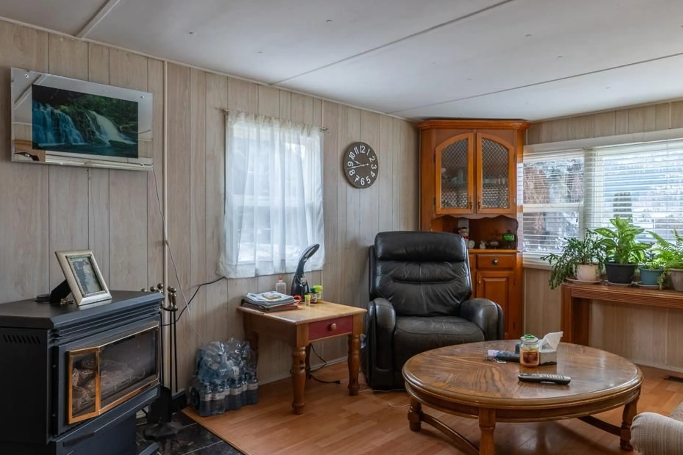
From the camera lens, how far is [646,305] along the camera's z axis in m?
3.42

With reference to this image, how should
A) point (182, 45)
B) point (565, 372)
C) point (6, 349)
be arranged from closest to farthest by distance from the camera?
point (6, 349) < point (565, 372) < point (182, 45)

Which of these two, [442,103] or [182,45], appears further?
[442,103]

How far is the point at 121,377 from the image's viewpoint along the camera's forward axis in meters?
2.26

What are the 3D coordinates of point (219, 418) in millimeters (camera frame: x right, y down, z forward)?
(-756, 1197, 2854)

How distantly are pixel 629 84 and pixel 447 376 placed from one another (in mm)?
2636

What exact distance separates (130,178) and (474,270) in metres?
3.08

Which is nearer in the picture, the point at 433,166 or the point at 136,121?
the point at 136,121

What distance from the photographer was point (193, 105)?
10.3 ft

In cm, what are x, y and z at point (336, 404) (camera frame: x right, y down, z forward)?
(-3, 120, 304)

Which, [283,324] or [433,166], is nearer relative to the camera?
[283,324]

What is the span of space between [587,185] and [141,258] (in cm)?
386

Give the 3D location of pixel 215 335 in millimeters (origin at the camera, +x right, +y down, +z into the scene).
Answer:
(-871, 759, 3222)

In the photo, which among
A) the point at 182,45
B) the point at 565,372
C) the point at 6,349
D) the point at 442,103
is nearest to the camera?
the point at 6,349

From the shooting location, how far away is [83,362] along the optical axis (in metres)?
2.03

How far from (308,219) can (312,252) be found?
35cm

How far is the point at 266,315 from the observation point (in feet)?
10.1

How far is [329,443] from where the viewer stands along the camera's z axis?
249 centimetres

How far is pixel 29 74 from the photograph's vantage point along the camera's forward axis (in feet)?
8.06

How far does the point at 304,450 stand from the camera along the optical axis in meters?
2.42

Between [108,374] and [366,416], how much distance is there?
4.92 ft

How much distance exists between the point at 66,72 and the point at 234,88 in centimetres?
104

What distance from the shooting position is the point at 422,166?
4.58m
